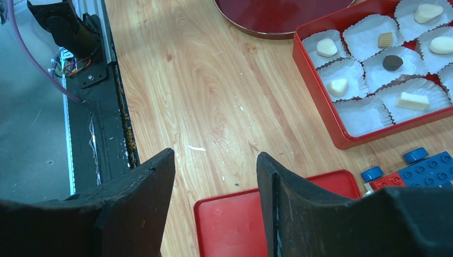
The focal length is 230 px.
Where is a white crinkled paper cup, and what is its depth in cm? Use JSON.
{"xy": [360, 35], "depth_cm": 39.0}
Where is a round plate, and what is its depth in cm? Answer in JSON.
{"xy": [268, 19], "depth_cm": 45.0}
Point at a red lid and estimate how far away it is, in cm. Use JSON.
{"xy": [228, 217], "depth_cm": 35.8}
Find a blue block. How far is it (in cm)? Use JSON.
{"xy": [428, 173], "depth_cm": 27.9}
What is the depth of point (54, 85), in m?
0.483
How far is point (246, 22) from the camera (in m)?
0.459
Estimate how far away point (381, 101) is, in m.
0.345
